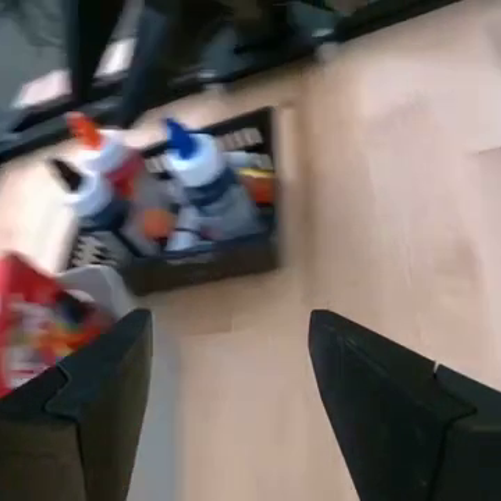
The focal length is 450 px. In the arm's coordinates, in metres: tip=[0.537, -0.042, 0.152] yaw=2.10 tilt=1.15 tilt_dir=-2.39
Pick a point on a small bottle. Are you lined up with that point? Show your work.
Small bottle: at (219, 196)
Going straight down, the gripper lands at: (359, 493)
Offset right in the picture ~ -0.028 m
Offset up in the picture ~ 0.137 m
Picture right, in the arm's axes = (cos(yaw), sin(yaw)) = (cos(2.10), sin(2.10)) = (-0.505, 0.863)
Picture up, in the arm's axes = (-sin(yaw), cos(yaw)) = (-0.863, -0.505)
Move = offset right * picture right + offset up * picture up = -0.028 * (-0.505, 0.863) + 0.137 * (-0.863, -0.505) = (-0.104, -0.093) m
Goal = tip + move = (0.537, -0.042) + (-0.104, -0.093) = (0.433, -0.135) m
Distance to move = sqrt((-0.104)**2 + (-0.093)**2) = 0.140 m
Lined up (within 0.02 m)? 0.140 >= 0.02, so no
